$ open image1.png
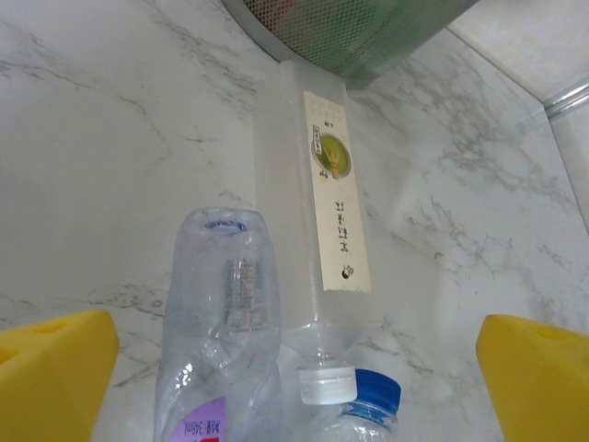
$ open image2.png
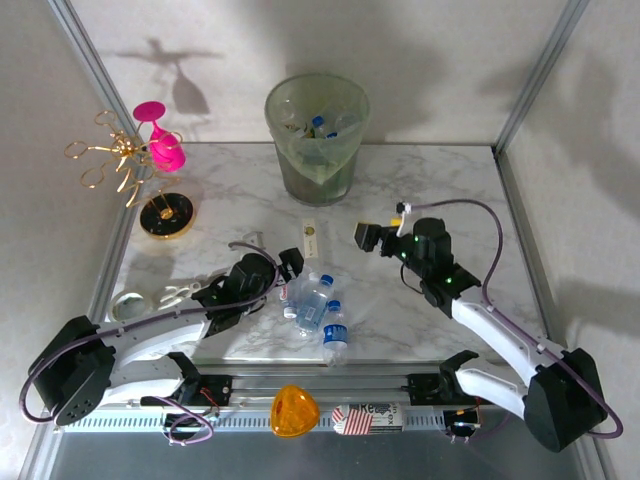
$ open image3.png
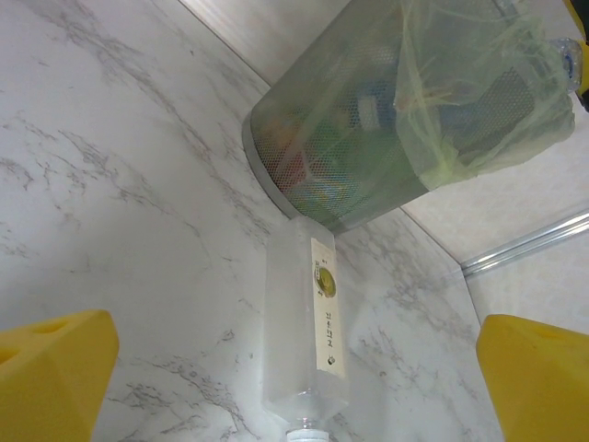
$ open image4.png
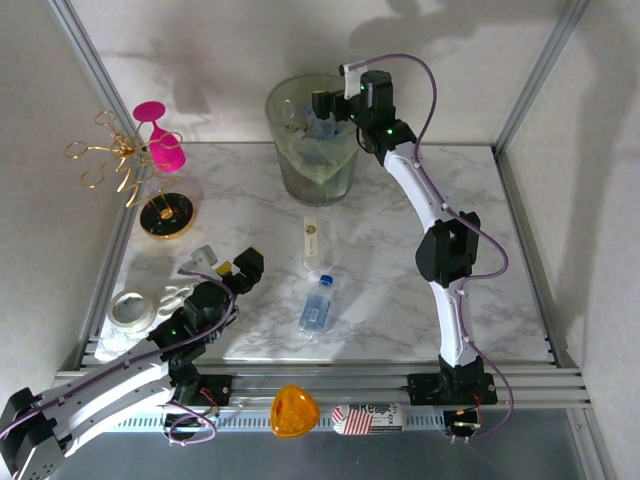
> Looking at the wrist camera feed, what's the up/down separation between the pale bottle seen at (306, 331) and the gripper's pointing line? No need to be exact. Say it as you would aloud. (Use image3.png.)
down: one hundred forty-three millimetres
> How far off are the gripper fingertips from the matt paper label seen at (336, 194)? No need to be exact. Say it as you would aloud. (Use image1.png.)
one hundred twenty-one millimetres
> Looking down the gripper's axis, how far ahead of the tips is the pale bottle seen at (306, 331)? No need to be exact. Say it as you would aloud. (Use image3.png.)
one hundred thirty-four millimetres
